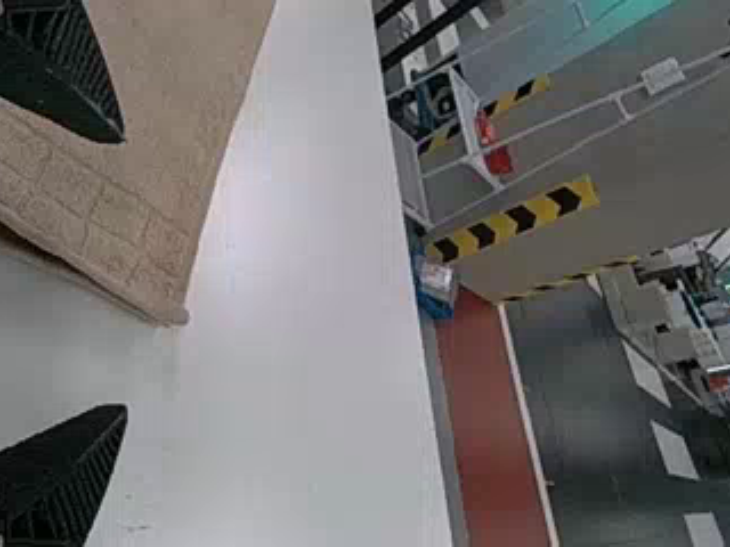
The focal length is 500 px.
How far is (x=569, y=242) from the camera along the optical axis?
2.424 m

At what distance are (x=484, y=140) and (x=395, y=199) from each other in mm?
1818

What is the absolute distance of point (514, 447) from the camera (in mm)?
2576

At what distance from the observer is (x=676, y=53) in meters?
2.045

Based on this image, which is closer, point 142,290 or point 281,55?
point 142,290

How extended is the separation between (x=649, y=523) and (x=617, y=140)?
3.564m

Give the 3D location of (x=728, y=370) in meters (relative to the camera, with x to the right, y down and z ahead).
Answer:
(8.194, 2.197, 11.846)

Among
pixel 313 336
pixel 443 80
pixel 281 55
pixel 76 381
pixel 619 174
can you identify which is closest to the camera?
pixel 76 381

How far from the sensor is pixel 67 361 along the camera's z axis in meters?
0.211

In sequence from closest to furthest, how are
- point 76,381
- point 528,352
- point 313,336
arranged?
point 76,381 → point 313,336 → point 528,352

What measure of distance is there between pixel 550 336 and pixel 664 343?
15.821 feet

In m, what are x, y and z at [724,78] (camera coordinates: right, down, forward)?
(1.293, -0.706, 1.889)

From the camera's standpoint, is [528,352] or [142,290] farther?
[528,352]

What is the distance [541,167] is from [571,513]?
1.984 meters

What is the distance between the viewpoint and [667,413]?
689.3 cm

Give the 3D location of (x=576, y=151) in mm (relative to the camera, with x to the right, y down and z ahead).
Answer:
(882, -514, 2154)

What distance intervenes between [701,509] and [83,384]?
25.785 feet

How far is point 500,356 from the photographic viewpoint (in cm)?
287.1

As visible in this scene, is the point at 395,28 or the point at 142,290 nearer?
the point at 142,290

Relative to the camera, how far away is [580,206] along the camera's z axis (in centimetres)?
213.0

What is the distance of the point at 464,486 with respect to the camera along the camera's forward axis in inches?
79.91

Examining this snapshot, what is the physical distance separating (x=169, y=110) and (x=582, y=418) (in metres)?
4.001

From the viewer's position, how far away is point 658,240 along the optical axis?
248.2cm
